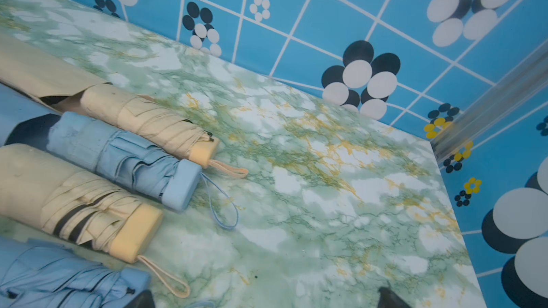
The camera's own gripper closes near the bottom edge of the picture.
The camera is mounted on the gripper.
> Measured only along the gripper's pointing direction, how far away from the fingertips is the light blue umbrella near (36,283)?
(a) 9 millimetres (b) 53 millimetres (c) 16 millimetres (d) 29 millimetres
b
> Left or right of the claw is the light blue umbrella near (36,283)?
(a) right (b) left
b
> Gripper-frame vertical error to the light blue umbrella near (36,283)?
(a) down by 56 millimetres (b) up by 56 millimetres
a
